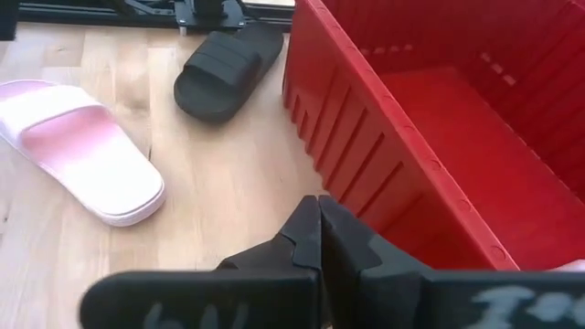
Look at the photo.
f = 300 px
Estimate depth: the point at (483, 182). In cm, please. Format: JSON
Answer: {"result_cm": 47.7}
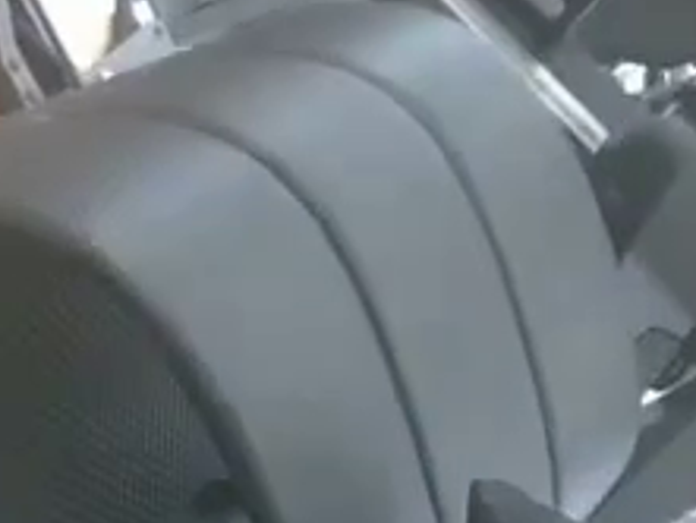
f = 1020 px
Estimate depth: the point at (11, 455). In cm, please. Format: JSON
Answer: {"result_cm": 10.9}
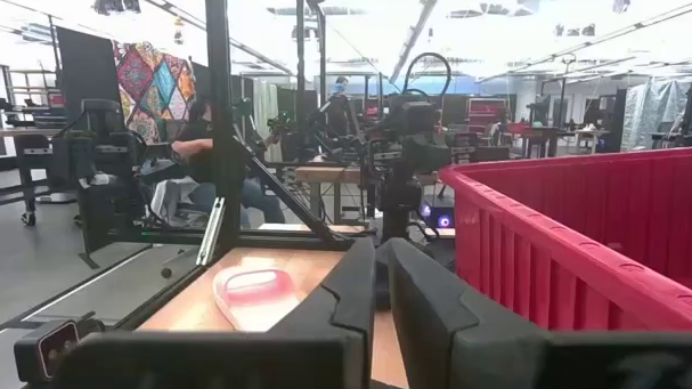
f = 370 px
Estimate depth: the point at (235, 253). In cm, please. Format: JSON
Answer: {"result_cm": 77.2}
